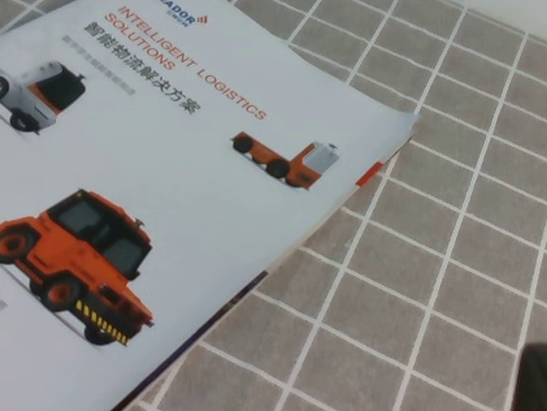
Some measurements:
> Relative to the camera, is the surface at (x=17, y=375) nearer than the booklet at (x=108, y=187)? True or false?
true
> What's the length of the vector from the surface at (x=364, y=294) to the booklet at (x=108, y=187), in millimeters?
Roughly 141 mm in a straight line.
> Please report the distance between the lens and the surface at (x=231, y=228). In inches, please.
That's 15.9 in.
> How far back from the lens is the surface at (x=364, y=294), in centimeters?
About 40.1 cm.
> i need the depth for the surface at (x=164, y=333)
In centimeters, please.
Close to 35.6 cm.
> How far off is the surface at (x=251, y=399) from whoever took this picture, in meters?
It's roughly 0.349 m from the lens.
